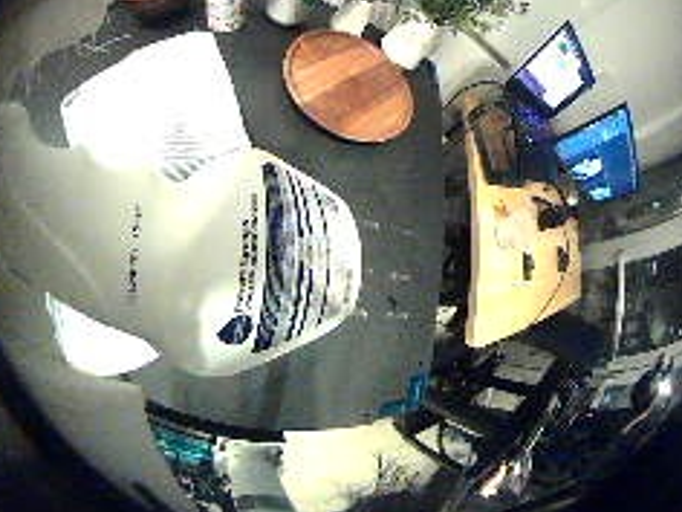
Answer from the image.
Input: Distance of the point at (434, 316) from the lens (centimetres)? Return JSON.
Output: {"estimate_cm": 40.5}
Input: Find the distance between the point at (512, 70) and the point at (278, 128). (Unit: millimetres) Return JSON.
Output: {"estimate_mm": 771}
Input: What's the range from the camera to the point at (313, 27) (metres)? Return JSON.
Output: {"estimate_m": 0.289}
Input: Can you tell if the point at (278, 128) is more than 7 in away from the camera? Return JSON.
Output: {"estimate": true}
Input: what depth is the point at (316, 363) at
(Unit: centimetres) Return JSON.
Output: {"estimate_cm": 32.2}
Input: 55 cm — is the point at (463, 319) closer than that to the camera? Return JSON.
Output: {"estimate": false}
